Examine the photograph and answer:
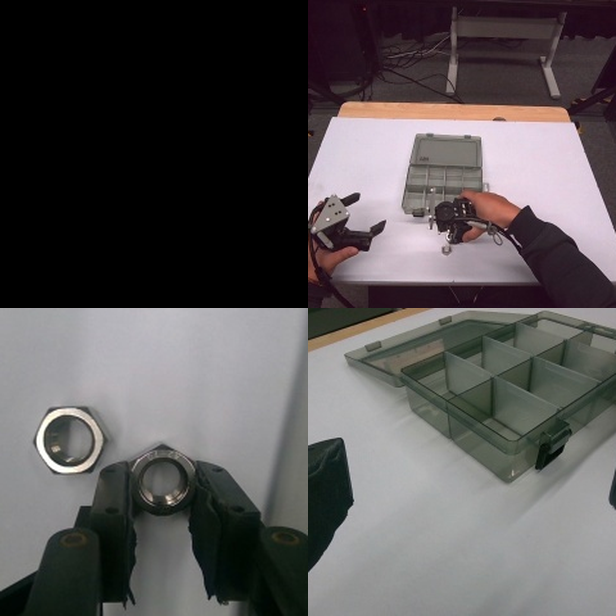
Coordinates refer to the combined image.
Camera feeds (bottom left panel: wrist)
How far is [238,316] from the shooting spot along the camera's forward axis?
4.05 inches

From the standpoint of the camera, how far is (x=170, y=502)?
0.289 feet

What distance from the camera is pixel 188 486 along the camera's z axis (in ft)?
0.290

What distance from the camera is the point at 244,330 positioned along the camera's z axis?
0.104 meters

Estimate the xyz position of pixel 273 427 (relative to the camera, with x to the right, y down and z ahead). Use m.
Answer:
(0.039, -0.011, 0.108)

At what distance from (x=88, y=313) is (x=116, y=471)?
2.09 inches

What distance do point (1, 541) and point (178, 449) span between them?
2.82 inches

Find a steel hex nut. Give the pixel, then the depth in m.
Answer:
[162, 483], 0.097 m

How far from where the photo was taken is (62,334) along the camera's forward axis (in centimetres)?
10.2

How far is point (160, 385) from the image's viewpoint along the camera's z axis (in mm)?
105

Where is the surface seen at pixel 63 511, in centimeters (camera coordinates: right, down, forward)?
(-3.2, 1.7, 11.1)

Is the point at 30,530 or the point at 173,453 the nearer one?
the point at 173,453

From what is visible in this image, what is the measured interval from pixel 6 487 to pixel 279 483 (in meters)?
0.095

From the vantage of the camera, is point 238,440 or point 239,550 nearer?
point 239,550

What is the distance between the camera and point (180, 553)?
0.373ft

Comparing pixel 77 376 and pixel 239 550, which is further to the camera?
pixel 77 376

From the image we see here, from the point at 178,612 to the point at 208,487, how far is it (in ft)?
0.197

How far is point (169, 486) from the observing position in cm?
9.7
